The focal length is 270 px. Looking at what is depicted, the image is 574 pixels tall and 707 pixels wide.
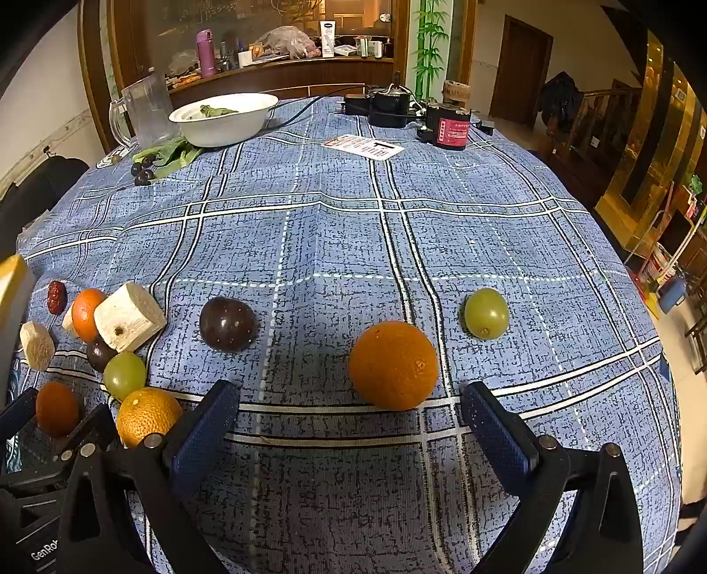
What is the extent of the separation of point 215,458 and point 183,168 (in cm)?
29.5

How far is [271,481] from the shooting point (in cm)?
8.8

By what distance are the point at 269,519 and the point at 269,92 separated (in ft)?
3.637

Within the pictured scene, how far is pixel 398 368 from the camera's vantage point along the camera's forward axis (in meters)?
0.089

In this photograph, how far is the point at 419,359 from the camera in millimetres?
90

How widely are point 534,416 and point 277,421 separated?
119 millimetres

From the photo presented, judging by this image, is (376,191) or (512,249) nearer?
(512,249)

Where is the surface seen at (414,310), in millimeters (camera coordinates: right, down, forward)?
(33, 3, 136)

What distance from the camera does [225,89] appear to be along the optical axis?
2.287 ft

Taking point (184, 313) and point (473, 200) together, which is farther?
point (473, 200)

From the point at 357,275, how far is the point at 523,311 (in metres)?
0.101

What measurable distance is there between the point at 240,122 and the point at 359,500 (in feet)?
1.187

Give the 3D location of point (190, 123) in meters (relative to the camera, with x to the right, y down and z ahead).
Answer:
(-0.189, -0.214, 0.226)

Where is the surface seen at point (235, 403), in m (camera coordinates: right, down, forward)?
(-0.047, 0.041, 0.100)

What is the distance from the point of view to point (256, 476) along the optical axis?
0.089 metres

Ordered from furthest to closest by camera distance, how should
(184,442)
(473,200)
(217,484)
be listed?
(473,200) → (217,484) → (184,442)

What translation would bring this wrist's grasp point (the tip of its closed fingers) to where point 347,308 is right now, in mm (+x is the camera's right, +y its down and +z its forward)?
(-2, -34, 7)

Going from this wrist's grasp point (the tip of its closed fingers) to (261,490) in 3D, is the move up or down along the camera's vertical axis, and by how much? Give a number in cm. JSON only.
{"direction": "down", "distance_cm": 3.7}

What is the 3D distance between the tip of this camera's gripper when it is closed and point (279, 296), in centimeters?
5.8

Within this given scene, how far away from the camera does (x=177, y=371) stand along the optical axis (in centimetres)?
11.4

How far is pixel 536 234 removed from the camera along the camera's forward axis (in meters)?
0.177

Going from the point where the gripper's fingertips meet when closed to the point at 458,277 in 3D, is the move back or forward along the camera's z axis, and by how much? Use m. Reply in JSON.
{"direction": "forward", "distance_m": 0.021}

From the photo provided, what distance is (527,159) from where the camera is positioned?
0.239 m

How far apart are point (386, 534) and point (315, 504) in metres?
0.031

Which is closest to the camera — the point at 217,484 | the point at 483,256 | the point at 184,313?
the point at 217,484

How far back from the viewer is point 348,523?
0.078 meters

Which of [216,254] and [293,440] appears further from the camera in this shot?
[216,254]
